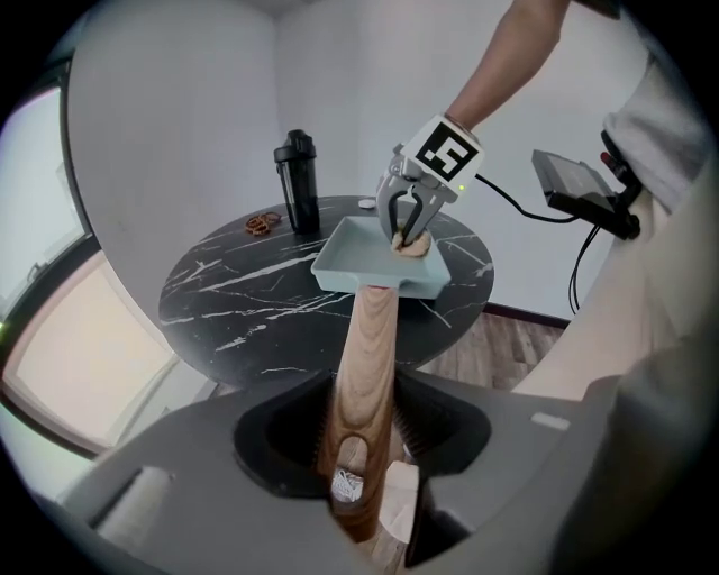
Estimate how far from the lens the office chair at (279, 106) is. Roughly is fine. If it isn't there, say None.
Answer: None
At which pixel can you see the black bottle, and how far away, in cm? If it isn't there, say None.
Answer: (298, 181), 31 centimetres
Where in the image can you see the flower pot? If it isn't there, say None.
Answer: None
